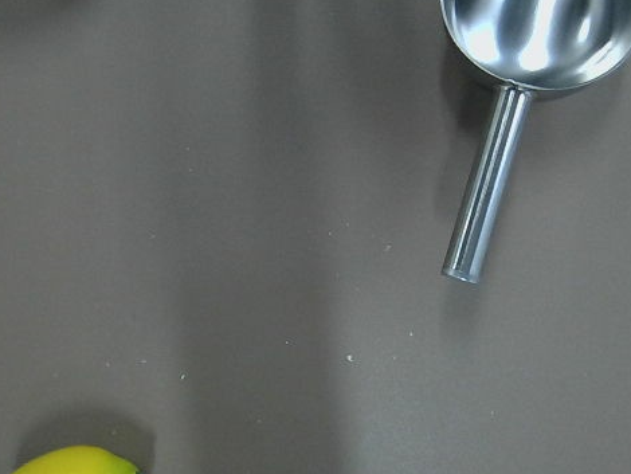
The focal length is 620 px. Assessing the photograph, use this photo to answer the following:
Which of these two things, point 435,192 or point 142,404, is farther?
point 142,404

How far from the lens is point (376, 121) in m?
0.343

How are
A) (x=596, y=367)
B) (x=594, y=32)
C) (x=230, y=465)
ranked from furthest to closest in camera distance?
(x=230, y=465) > (x=596, y=367) > (x=594, y=32)

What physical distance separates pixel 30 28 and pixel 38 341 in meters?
0.184

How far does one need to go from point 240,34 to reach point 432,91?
11.3cm

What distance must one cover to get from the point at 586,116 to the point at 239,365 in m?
0.236

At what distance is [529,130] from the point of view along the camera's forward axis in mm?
333

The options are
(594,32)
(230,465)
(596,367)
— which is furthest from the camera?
(230,465)

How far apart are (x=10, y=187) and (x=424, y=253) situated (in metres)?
0.246

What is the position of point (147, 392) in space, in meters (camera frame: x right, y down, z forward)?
(-0.098, 0.091, 0.367)

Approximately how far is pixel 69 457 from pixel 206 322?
0.328 feet

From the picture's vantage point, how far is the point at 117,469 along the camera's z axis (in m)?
0.338

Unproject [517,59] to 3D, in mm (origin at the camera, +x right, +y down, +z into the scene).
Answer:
(103, -90, 312)

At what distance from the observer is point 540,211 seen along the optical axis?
335mm

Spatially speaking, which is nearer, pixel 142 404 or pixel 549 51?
pixel 549 51

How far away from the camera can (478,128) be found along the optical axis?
33.7cm

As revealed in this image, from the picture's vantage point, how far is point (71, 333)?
37.1 cm

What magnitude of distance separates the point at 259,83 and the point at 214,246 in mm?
96

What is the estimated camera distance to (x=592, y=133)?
1.080 ft

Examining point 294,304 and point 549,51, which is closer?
point 549,51

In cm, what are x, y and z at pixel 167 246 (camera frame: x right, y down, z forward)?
(-8.6, 0.5, 36.1)

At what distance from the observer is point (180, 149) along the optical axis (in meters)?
0.358

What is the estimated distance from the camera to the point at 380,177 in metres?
0.344
